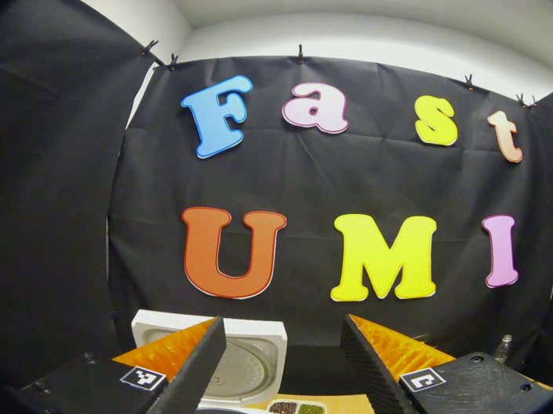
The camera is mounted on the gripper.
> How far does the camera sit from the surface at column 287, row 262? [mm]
Maybe 694 millimetres.
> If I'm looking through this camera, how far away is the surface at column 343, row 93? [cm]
It's roughly 78.8 centimetres from the lens.
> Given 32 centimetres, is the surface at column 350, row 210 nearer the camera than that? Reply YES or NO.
NO
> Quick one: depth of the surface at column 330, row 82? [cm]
I'd say 79.8 centimetres.
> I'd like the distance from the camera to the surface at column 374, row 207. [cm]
I'd estimate 71.7 centimetres.
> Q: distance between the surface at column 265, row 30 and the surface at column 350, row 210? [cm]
It's about 103.2 centimetres.
